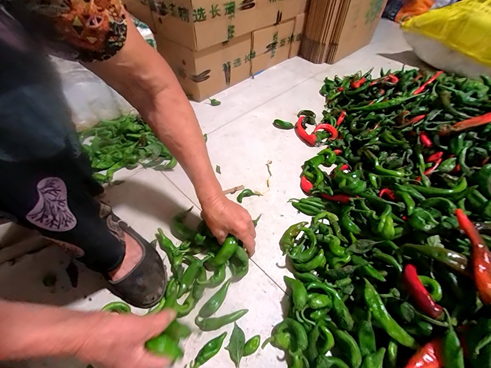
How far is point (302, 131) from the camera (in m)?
0.696
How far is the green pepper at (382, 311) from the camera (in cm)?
33.0
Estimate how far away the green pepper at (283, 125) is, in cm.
73.5
